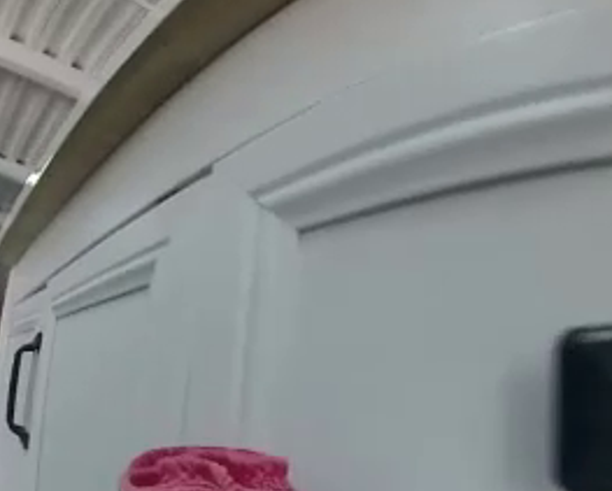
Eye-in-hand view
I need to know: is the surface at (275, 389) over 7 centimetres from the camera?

Yep.

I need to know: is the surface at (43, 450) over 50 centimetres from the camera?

Nope.

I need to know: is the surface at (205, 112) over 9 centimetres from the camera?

Yep.

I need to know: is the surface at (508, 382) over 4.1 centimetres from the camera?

Yep.

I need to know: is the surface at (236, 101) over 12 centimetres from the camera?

Yep.

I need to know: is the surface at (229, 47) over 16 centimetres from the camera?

Yep.

